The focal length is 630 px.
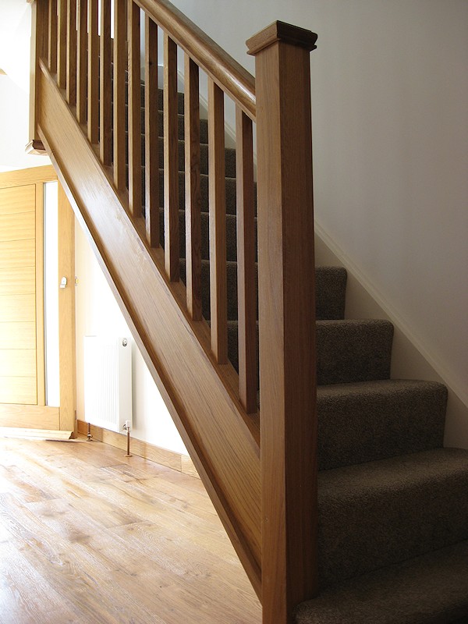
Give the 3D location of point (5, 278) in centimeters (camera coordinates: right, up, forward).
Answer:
(-178, 26, 488)

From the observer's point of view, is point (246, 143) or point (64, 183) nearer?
point (246, 143)

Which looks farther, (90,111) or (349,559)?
(90,111)

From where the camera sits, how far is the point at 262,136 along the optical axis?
4.56 feet

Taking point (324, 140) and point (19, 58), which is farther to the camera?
point (19, 58)

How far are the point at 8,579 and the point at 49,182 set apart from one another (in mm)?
3257

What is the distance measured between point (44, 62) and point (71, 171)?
26.4 inches

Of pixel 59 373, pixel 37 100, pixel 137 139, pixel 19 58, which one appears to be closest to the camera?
pixel 137 139

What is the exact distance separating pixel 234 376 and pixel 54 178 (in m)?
3.59

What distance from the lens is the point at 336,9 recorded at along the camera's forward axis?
8.29 ft

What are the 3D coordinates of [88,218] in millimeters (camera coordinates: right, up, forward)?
(-553, 357, 2385)

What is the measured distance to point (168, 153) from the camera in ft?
5.92

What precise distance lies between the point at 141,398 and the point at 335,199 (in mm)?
2070

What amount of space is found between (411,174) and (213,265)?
37.7 inches

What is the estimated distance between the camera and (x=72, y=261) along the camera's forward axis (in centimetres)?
470

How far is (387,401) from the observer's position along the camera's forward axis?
1832 mm

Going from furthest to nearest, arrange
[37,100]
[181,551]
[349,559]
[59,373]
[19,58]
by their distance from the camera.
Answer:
[59,373] → [19,58] → [37,100] → [181,551] → [349,559]

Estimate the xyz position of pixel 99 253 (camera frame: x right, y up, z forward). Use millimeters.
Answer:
(-487, 213, 2271)

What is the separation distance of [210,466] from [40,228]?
141 inches

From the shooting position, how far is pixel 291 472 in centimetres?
132

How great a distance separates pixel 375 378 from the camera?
7.18ft

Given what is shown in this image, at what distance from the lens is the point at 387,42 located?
227 cm

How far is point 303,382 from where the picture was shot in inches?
52.8
